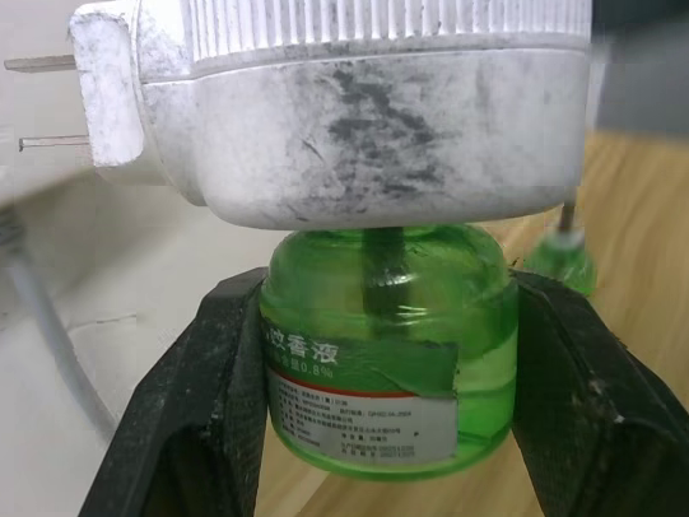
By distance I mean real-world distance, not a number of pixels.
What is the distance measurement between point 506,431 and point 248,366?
0.130 ft

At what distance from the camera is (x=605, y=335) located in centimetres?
6.9

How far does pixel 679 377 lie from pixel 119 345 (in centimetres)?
27.3

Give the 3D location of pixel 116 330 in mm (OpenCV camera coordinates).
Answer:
(-91, 29, 198)

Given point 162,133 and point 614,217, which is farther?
point 614,217

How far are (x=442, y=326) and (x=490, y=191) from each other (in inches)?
0.78

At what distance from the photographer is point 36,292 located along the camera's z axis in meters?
0.17

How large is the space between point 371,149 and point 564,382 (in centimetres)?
4.0

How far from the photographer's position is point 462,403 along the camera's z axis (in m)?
0.07

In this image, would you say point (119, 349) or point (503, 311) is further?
point (119, 349)

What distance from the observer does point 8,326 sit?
16.4cm

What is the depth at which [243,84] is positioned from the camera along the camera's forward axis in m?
0.05

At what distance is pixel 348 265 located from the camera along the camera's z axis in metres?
0.07

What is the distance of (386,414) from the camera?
0.223 ft

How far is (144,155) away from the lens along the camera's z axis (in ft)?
0.22

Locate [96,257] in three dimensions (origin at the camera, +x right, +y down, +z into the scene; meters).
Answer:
(-0.092, 0.000, 0.182)

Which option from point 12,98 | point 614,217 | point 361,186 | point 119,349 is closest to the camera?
point 361,186

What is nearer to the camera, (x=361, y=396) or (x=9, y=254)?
(x=361, y=396)

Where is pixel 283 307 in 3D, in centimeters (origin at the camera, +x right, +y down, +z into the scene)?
(-0.9, 0.7, 7.2)

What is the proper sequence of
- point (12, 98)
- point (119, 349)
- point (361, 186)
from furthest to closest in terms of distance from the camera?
point (119, 349)
point (12, 98)
point (361, 186)

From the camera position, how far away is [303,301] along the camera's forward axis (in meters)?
0.07

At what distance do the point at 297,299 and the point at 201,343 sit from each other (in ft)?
0.05

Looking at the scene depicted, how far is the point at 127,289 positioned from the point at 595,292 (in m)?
0.28
